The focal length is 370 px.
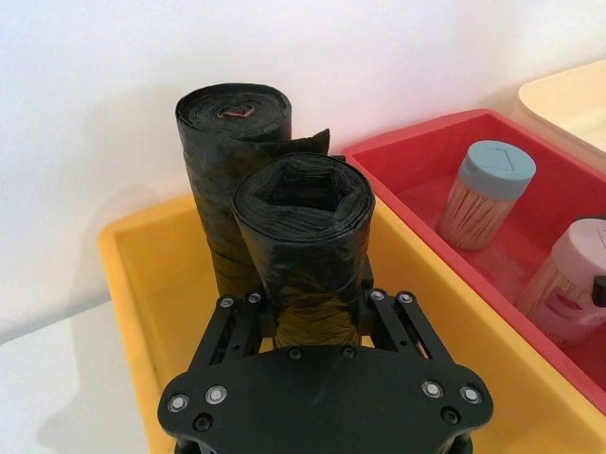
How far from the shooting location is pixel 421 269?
0.217 metres

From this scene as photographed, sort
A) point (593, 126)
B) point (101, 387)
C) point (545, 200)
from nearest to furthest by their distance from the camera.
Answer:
1. point (101, 387)
2. point (545, 200)
3. point (593, 126)

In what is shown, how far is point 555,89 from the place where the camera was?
16.33 inches

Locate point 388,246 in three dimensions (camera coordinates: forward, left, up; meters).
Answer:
(0.240, -0.056, -0.012)

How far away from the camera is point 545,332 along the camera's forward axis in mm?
256

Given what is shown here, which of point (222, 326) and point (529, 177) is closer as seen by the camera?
point (222, 326)

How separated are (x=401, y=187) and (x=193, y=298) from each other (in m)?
0.223

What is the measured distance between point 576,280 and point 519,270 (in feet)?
0.293

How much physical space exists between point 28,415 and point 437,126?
1.249 ft

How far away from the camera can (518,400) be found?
0.185m

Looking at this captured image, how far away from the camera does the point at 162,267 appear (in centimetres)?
26.3

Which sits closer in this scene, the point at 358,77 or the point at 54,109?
the point at 54,109

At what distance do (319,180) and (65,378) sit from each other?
0.219m

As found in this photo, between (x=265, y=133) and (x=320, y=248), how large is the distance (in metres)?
0.057

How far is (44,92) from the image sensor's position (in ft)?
0.618

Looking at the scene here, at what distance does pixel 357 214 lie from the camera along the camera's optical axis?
0.120 meters

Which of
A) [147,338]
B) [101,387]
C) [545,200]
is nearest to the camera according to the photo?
[147,338]

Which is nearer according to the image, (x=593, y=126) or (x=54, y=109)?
(x=54, y=109)

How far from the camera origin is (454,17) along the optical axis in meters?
0.298

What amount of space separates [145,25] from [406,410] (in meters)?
0.211

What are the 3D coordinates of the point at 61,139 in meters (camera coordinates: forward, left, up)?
(0.205, 0.134, 0.050)

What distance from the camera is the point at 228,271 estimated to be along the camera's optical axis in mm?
197

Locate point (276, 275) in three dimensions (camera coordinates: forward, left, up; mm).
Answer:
(131, 9, -17)
